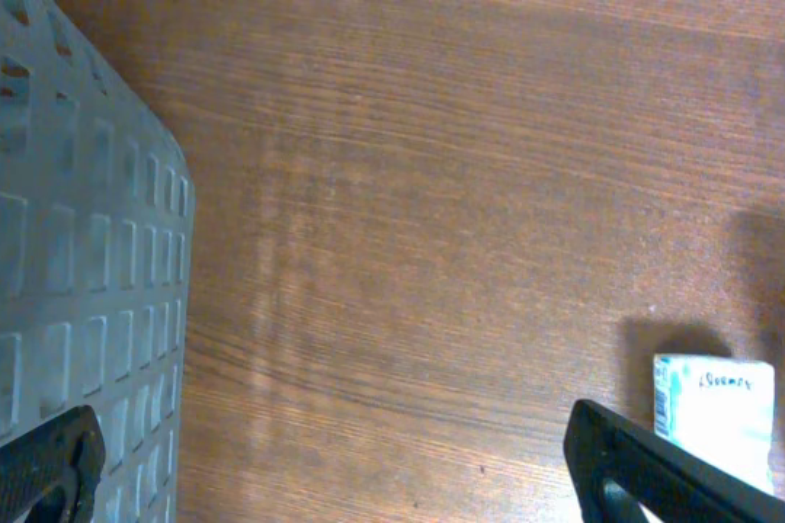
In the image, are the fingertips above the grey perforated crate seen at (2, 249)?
No.
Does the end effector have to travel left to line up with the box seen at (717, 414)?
No
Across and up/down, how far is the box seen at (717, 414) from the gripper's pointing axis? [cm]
It's 20.7 cm to the right and 11.4 cm down.
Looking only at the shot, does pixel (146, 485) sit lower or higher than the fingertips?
Pixel (146, 485) is lower in the shot.
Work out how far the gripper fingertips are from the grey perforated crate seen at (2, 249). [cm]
9.3 cm in a straight line.
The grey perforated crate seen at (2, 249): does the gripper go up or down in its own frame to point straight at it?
Go up.
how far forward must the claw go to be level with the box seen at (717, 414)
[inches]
Roughly 4.8 in.
